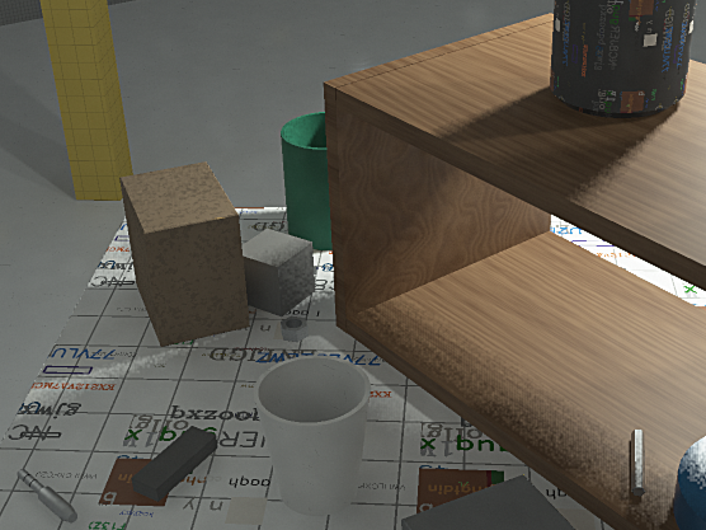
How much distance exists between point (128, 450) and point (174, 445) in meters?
0.036

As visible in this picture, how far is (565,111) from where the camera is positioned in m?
0.722

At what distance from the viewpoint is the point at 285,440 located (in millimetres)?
663

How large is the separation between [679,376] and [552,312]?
0.114m

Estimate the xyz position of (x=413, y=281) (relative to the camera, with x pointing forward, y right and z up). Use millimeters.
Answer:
(893, 47, -13)

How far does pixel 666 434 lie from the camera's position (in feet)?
2.407

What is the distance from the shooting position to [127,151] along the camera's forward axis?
2519mm

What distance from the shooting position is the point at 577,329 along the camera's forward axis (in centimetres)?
84.0

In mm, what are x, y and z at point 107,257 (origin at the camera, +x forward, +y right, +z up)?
(988, -214, 7)

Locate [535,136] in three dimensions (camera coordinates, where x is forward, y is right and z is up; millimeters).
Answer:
(691, 110, 77)

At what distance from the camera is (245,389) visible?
814 millimetres

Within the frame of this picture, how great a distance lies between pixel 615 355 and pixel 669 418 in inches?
3.01

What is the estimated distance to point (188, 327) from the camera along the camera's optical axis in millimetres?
864

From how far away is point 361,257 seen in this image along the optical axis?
0.849 metres

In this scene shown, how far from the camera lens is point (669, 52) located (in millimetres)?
687
